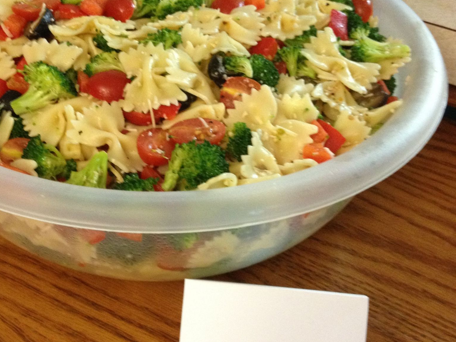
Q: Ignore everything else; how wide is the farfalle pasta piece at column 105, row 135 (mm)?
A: 33 millimeters
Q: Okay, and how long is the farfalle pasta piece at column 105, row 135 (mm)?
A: 48 millimeters
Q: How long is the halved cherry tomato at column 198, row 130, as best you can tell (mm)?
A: 32 millimeters
